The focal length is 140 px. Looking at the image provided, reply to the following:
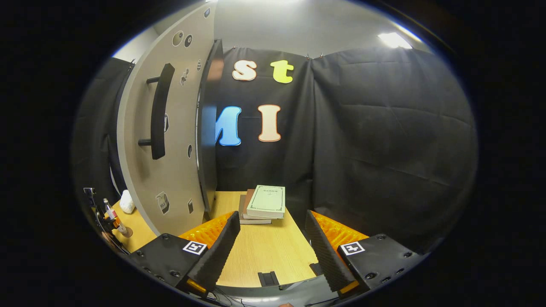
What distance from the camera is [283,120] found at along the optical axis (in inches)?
37.05

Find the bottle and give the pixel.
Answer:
(111,213)

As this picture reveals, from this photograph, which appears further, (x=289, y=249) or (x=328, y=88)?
(x=328, y=88)

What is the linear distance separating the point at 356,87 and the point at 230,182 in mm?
1078

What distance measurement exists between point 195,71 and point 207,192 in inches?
19.63

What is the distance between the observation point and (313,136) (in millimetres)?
906

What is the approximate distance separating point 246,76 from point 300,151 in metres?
0.755

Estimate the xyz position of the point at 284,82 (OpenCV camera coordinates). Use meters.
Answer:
(0.079, -0.643, 0.897)

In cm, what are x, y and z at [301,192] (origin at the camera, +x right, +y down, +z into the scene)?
(22.1, 33.0, 105.5)

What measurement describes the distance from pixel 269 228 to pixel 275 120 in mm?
763

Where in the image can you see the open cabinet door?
(174, 170)

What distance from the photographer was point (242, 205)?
67.3 centimetres

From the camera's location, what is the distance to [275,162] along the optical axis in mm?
984

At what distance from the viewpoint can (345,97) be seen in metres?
0.655

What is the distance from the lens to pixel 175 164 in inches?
10.09

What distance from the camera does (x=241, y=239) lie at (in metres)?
0.425

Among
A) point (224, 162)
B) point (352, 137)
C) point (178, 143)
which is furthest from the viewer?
point (224, 162)

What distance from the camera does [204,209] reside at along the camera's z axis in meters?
0.469

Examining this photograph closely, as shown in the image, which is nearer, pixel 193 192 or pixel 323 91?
pixel 193 192
